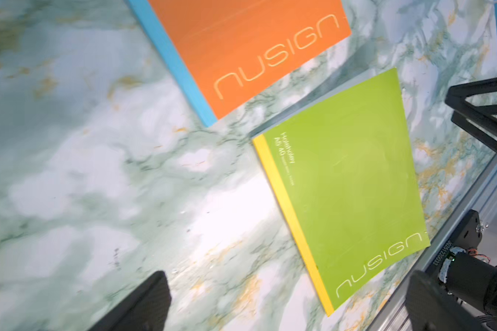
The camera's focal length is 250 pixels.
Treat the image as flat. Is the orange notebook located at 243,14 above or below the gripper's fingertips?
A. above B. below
A
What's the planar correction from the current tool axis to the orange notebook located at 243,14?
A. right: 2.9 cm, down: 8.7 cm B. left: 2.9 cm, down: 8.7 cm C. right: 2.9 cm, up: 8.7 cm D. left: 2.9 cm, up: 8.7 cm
D
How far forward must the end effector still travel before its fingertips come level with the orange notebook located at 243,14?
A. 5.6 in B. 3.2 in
A
